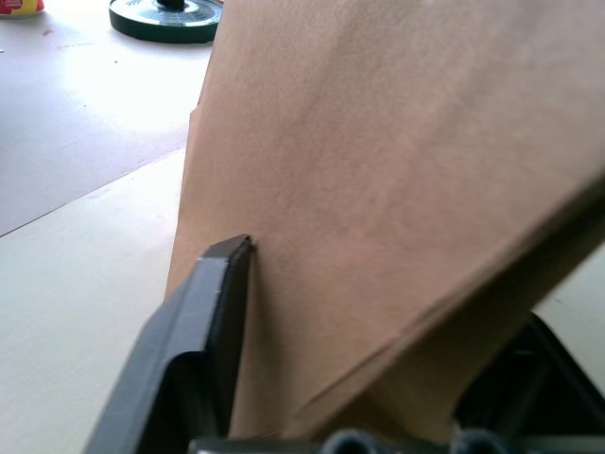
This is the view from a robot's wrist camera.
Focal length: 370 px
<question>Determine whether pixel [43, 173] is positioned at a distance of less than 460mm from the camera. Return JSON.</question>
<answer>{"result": true}</answer>
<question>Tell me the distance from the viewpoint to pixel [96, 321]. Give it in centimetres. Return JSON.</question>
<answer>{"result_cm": 12.9}</answer>
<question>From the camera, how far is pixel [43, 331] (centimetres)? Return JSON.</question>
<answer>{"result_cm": 12.4}</answer>
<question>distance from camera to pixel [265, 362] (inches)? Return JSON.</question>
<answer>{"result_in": 3.5}</answer>
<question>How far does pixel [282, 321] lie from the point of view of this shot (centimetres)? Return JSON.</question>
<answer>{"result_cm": 8.5}</answer>
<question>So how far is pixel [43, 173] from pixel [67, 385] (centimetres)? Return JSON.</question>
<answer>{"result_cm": 12.4}</answer>
